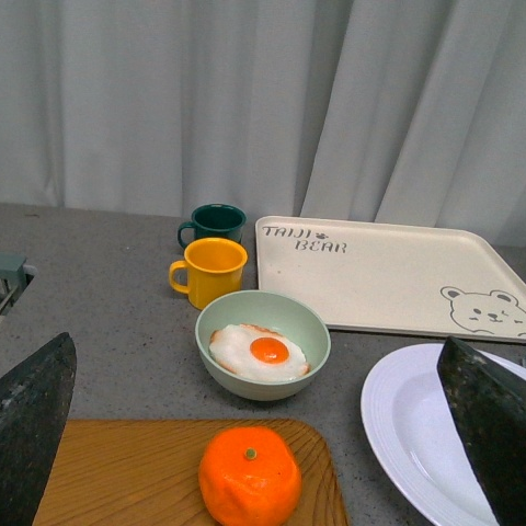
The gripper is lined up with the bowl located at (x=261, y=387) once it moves 3.2 cm right and 21.5 cm down.
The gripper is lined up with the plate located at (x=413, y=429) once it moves 17.7 cm right and 26.5 cm down.
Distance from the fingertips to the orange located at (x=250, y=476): 22.9 cm.
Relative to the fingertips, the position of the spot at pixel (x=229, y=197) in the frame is higher.
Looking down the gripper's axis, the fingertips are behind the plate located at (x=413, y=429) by 19.8 cm.
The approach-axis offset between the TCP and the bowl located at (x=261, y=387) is 20.2 cm.
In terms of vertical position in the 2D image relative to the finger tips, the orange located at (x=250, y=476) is further down.
